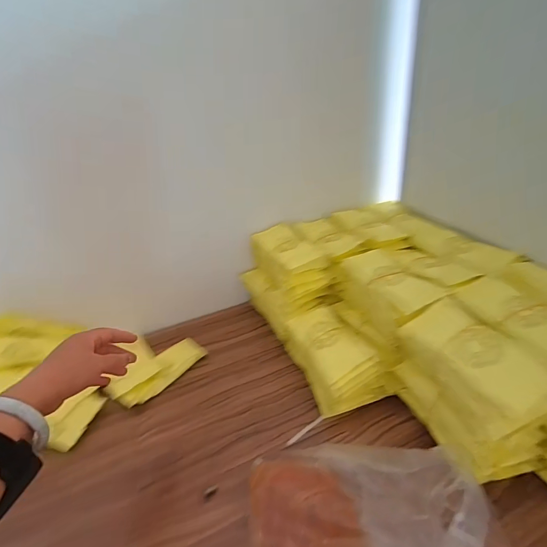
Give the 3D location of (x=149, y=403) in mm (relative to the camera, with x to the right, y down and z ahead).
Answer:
(-210, 221, 621)

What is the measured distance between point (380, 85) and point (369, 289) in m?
0.441

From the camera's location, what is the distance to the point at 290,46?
2.369 feet

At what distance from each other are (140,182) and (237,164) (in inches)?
9.01

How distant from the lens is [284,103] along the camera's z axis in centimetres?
78.3

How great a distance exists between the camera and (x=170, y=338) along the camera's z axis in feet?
2.508

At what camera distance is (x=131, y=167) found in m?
0.831

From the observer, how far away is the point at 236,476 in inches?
20.73

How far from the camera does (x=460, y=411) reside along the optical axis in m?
0.445

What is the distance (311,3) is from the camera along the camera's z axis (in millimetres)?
681

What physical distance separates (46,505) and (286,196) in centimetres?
69.7

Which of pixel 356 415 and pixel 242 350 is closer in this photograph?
pixel 356 415

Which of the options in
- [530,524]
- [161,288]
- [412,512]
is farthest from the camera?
[161,288]

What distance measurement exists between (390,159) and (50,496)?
2.793 feet

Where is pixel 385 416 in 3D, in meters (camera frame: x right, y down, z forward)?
(0.169, 0.216, 0.552)

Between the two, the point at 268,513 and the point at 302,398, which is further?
the point at 302,398

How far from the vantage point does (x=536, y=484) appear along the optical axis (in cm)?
46.7

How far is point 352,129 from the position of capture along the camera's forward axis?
0.802 m

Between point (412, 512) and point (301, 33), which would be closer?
point (412, 512)

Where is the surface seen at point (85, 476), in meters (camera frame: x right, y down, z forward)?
(-0.258, 0.280, 0.503)

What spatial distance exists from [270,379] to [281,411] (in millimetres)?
69

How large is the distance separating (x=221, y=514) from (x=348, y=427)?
0.215 meters

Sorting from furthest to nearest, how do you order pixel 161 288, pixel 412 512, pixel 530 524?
pixel 161 288
pixel 530 524
pixel 412 512
